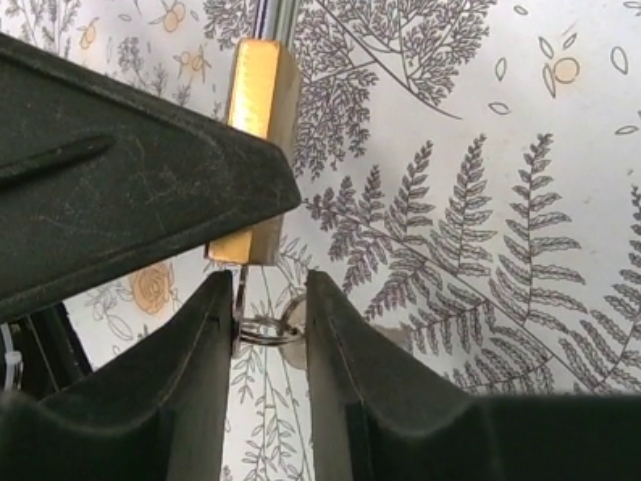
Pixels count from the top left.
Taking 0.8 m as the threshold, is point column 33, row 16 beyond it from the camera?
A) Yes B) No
B
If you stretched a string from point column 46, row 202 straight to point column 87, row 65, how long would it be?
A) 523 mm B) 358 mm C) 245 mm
C
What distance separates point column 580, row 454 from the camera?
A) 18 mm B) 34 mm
B
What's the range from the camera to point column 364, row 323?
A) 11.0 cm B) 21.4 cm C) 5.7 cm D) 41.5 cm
A
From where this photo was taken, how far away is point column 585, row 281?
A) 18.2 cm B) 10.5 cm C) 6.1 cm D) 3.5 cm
A
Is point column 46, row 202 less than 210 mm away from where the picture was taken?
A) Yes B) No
A
